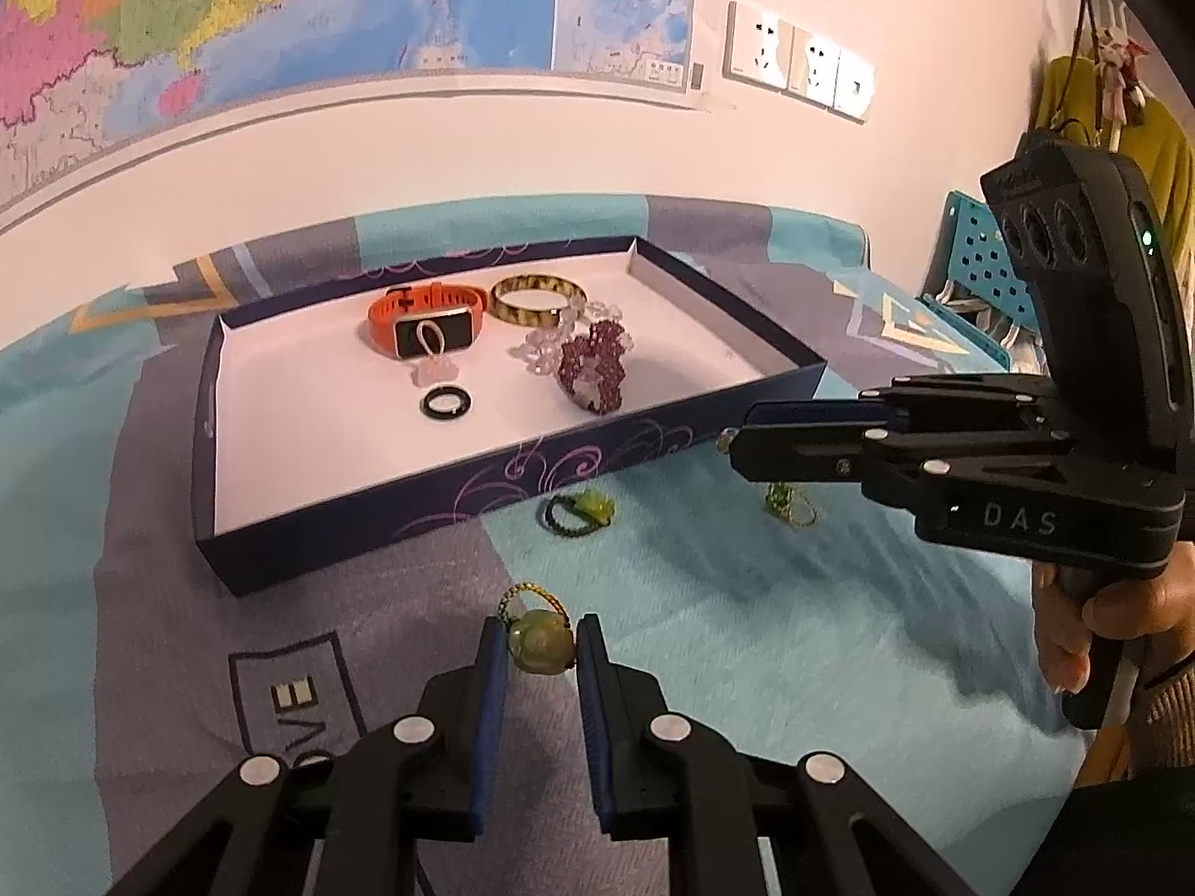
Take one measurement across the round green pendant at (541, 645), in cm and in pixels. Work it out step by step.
True size ≈ 1.6 cm
Edges: (541, 609), (541, 674)
Size in the image = 674 − 609 = 65 px
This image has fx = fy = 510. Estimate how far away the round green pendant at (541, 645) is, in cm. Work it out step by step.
Depth = focal length × true size ÷ size in the image = 510 × 1.6 ÷ 65 = 12.6 cm
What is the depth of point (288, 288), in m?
0.321
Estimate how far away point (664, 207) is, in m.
0.402
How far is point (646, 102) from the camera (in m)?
0.335
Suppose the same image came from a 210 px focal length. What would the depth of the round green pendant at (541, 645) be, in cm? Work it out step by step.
Depth = focal length × true size ÷ size in the image = 210 × 1.6 ÷ 65 = 5.2 cm
